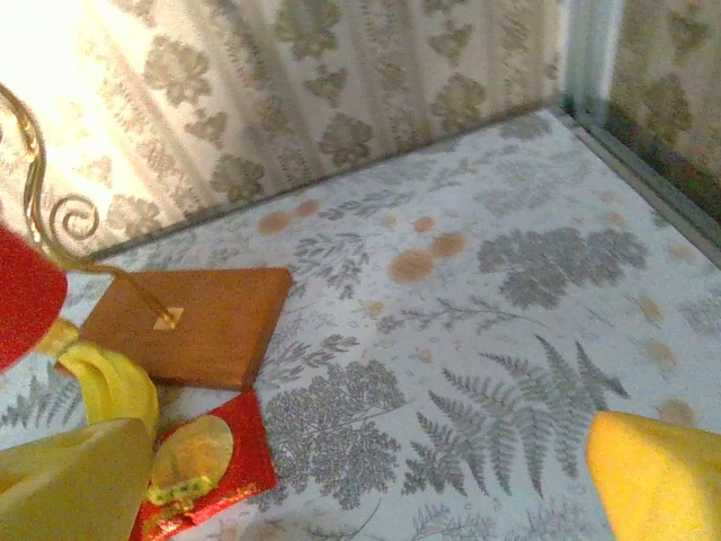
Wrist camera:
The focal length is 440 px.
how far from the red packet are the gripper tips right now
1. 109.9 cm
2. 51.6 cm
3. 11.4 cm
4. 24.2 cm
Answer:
4
